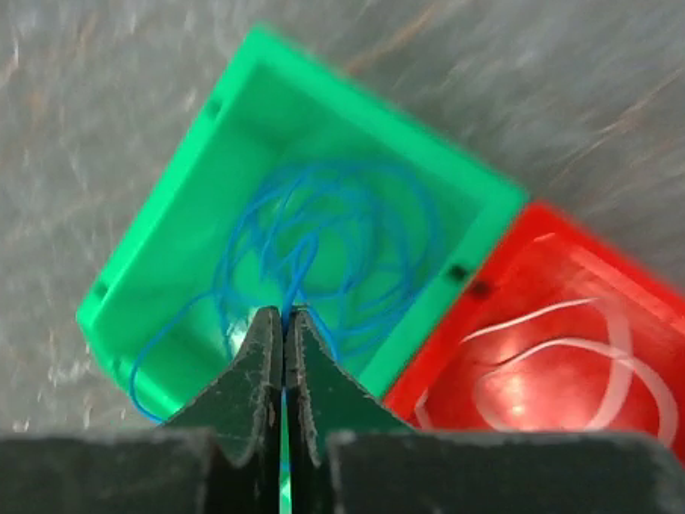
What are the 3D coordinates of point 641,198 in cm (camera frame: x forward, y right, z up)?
(26.8, 13.0, 2.5)

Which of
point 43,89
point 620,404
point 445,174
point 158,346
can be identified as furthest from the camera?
point 43,89

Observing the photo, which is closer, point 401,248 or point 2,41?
point 401,248

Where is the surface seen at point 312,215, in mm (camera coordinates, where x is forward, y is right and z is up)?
(294, -15, 21)

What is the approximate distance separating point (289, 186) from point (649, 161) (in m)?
0.162

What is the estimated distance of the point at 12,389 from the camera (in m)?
0.340

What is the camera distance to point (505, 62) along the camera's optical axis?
0.918 feet

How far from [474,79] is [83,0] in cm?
22.7

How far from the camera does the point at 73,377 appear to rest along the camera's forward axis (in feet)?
1.085

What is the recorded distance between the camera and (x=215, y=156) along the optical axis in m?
0.240

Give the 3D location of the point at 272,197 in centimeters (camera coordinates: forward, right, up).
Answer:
(29.8, -3.5, 3.0)

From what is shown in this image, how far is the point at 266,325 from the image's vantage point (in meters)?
0.131

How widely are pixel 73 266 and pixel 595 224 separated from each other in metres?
0.275

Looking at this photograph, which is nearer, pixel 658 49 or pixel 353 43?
pixel 658 49

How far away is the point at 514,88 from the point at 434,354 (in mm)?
136

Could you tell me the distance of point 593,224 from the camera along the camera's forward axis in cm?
27.2

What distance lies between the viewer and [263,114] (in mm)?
247

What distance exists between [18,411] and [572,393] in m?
0.305

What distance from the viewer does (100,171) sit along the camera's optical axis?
327 millimetres

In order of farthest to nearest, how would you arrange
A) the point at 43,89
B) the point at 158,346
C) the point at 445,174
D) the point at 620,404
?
1. the point at 43,89
2. the point at 158,346
3. the point at 620,404
4. the point at 445,174

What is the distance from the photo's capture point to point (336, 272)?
0.293 m

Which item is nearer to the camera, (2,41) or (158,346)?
(158,346)

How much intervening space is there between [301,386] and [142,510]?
0.066 meters
